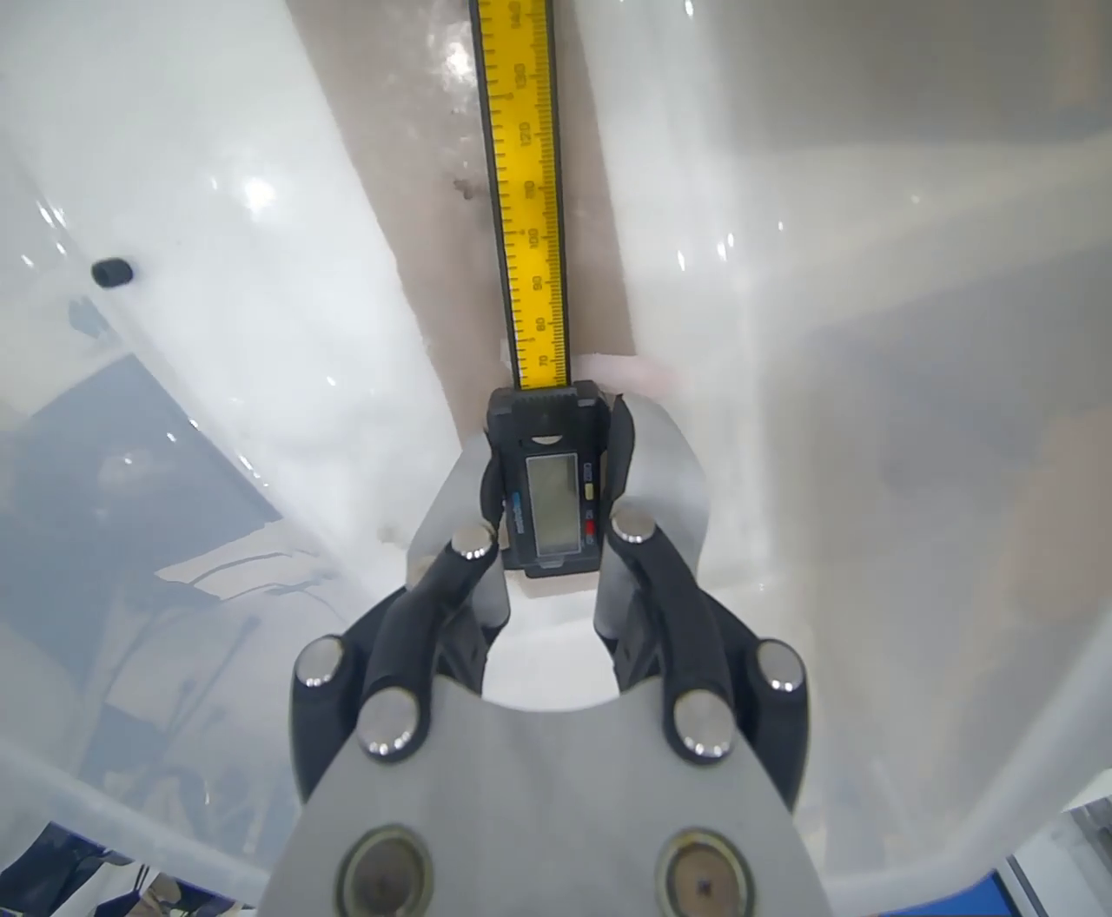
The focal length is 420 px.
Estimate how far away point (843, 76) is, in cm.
8.4
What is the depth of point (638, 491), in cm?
9.6
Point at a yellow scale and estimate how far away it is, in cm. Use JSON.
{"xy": [511, 29], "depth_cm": 7.4}
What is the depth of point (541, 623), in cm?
18.7
